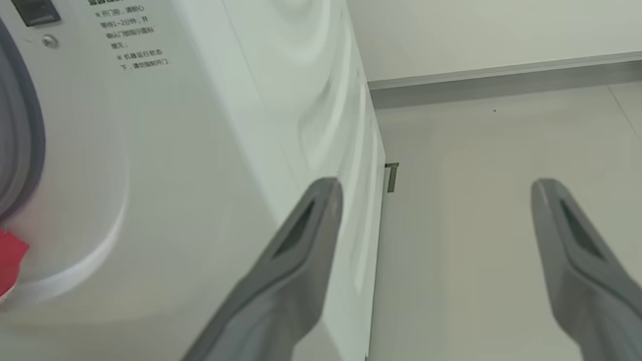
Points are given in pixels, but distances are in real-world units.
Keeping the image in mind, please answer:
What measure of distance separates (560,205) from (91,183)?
359mm

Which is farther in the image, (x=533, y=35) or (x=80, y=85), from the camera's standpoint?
(x=533, y=35)

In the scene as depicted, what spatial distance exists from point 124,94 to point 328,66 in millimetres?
258

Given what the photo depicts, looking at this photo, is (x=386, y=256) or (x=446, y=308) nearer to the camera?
(x=446, y=308)

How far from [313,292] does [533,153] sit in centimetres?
75.5

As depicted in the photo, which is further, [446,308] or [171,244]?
[446,308]

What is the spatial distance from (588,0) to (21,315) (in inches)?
33.82

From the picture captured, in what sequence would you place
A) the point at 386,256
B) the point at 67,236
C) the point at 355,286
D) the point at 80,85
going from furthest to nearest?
the point at 386,256
the point at 355,286
the point at 67,236
the point at 80,85

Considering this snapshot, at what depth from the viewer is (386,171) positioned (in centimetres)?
82.7

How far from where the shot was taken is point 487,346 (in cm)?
52.8

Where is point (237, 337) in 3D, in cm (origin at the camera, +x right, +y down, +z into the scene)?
(-1.1, 2.1, 7.1)

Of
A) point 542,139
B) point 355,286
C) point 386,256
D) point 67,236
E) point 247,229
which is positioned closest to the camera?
point 247,229

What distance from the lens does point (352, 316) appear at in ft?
1.688

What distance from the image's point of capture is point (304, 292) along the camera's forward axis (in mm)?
82

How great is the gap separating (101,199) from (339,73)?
0.292 meters

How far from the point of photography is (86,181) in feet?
1.250

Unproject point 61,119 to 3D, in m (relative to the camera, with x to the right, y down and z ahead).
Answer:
(-0.167, -0.040, 0.348)

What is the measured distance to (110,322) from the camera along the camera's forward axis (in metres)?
0.461

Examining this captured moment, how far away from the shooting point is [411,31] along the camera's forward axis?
2.746 feet

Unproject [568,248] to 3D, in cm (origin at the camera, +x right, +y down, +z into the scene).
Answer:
(4.3, 1.2, 7.8)

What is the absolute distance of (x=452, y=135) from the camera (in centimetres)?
85.1

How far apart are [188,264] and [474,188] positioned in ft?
1.558

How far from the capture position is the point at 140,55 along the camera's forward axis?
0.938ft
